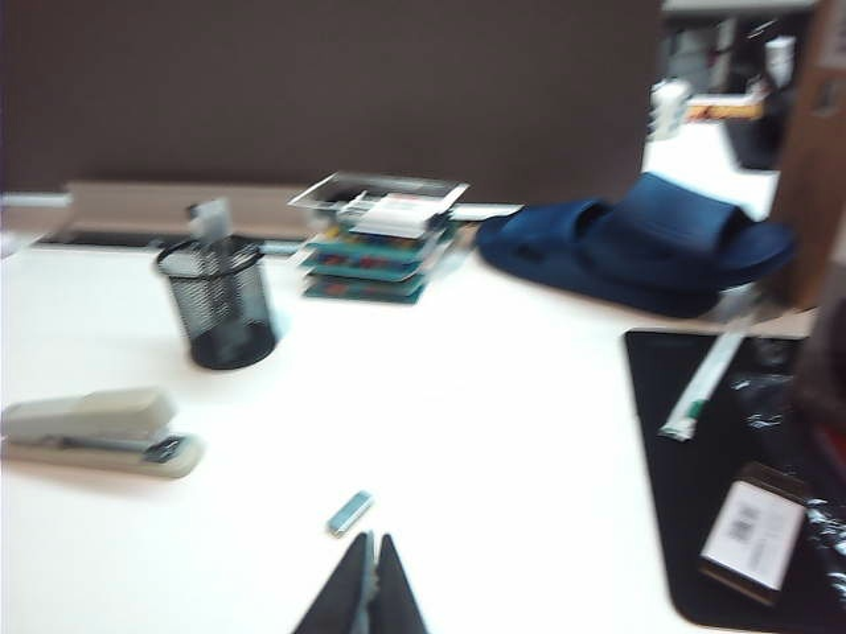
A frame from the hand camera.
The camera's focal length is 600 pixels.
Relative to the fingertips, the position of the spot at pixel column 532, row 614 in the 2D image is lower.
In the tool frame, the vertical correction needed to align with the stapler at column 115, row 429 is 20.9 centimeters down.
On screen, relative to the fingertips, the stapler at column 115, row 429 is higher.
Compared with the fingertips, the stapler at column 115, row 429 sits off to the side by 21.8 centimeters to the left.
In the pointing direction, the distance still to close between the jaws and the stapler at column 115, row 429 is 25.3 centimeters.
